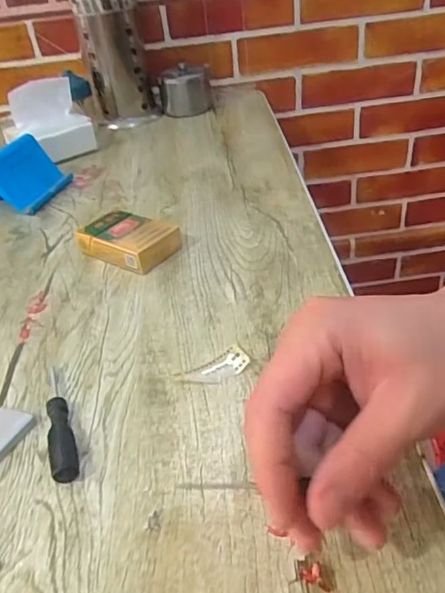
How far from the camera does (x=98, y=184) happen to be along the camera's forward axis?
669mm

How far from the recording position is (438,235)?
3.851 feet

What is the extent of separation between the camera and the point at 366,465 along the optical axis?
0.211m

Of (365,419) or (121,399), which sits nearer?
(365,419)

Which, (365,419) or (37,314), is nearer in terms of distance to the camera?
(365,419)

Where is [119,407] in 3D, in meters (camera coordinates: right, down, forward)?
(-0.068, 0.073, 0.356)

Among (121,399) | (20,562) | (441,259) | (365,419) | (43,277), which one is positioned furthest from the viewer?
(441,259)

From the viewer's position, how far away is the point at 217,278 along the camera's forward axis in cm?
46.5

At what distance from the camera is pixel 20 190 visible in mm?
614

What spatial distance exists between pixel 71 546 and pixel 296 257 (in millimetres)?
296

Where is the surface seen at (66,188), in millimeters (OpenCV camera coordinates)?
(-191, -132, 659)

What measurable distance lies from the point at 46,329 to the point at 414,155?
34.90 inches

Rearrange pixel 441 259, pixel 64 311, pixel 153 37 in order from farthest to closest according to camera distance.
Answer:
pixel 441 259 > pixel 153 37 > pixel 64 311

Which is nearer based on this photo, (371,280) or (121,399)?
(121,399)

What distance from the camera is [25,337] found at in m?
0.430

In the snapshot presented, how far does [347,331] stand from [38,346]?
0.275 meters

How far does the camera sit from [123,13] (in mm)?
763

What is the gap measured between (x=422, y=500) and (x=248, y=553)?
9.4 cm

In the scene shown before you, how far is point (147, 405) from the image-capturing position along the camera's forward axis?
1.163ft

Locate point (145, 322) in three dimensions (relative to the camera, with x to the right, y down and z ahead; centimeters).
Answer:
(-6.1, 2.1, 42.6)

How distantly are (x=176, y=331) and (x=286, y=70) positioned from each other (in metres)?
0.687

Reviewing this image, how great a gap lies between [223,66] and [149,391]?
0.718 meters

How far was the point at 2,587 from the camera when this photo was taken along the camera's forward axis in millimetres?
268
